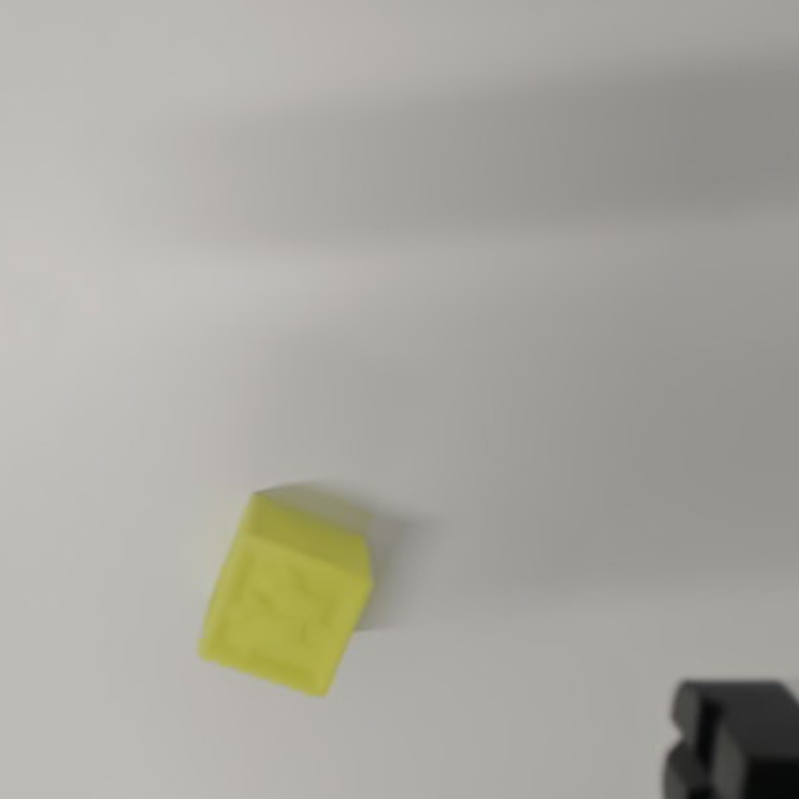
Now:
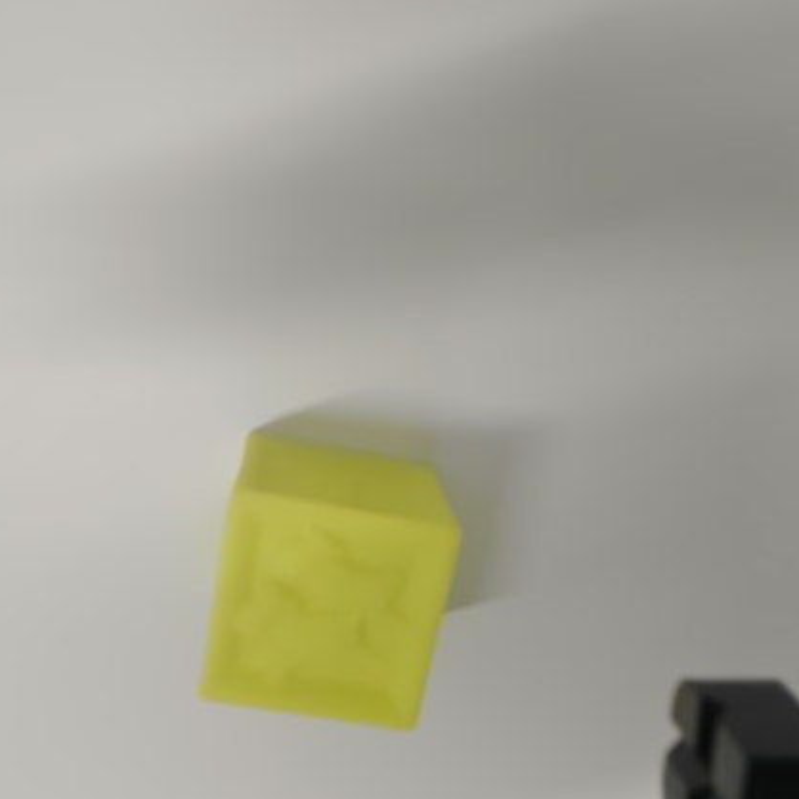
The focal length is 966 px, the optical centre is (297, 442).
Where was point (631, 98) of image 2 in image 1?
[524, 334]
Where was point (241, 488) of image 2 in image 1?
[244, 531]
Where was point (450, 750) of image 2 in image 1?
[344, 722]
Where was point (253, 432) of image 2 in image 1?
[254, 493]
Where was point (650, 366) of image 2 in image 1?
[512, 496]
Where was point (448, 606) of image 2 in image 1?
[357, 627]
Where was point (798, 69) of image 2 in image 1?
[626, 336]
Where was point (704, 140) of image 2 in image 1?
[564, 367]
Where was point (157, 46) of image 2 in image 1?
[241, 250]
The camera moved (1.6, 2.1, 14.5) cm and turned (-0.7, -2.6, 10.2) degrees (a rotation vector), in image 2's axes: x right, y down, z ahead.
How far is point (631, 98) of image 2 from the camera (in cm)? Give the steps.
Same point in image 1: (524, 334)
Lens distortion: small
With the camera's turn undone = (524, 334) rotated by (0.7, 2.6, -10.2) degrees = (547, 278)
Shift in y = 278 - 98 = 180 px
Pixels from centre = 278 - 442 = -164 px
Depth = (focal length * move down - pixels from centre * move ahead) / shift = (966 * 2.1 - (-164) * 14.5) / 180 = (2028.6 - (-2378)) / 180 = 4406.6 / 180 = 24.5 cm
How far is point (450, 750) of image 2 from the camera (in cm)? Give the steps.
Same point in image 1: (344, 722)
Lens distortion: small
With the camera's turn undone = (344, 722) rotated by (0.7, 2.6, -10.2) degrees = (436, 694)
Shift in y = 694 - 750 = -56 px
Pixels from centre = 694 - 442 = 252 px
Depth = (focal length * move down - pixels from centre * move ahead) / shift = (966 * 2.1 - 252 * 14.5) / (-56) = (2028.6 - 3654) / (-56) = -1625.4 / (-56) = 29.0 cm
